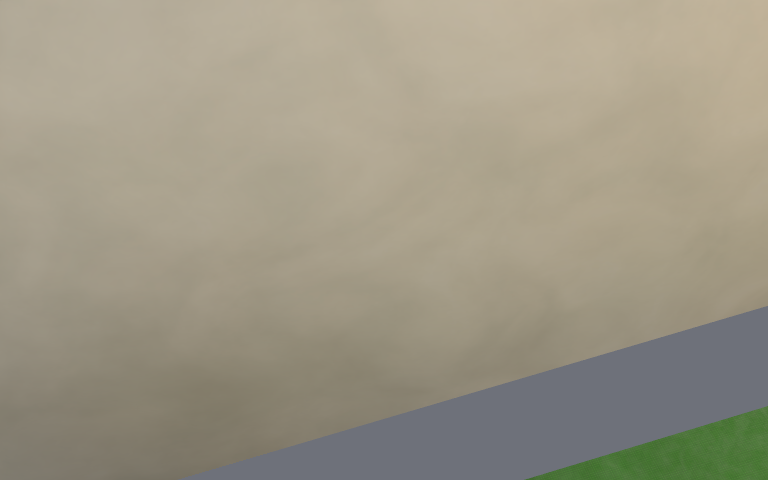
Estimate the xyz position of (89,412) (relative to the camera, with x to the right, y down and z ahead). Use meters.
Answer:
(-0.739, 0.433, 1.642)

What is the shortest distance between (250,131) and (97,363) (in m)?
0.729

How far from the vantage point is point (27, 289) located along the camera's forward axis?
1.312 m

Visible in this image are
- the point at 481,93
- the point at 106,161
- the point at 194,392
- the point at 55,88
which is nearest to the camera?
the point at 55,88

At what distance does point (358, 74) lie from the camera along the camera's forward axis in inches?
45.03

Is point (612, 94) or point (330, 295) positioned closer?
point (612, 94)

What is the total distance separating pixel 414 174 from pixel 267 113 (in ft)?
1.101

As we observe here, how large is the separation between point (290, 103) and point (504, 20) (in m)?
0.400

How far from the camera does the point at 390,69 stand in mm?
1152

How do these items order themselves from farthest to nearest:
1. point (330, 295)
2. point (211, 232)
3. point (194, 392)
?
point (194, 392)
point (330, 295)
point (211, 232)

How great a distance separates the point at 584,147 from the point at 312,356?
845 mm

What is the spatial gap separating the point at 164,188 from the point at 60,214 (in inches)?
7.63

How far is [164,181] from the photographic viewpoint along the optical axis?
3.959 ft

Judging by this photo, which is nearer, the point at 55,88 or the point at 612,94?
the point at 55,88

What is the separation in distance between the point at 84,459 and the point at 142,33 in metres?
1.281

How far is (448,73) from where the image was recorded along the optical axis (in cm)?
118.5

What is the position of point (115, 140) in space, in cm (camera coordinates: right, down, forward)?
(-46.1, -17.1, 112.4)

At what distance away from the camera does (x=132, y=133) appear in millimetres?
1122

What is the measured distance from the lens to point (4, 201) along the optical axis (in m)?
1.157

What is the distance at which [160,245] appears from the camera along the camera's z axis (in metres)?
1.312

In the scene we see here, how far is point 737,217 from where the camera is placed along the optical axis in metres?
1.701

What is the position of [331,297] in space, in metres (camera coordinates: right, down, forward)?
(-0.124, 0.136, 1.548)

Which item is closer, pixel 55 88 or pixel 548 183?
pixel 55 88
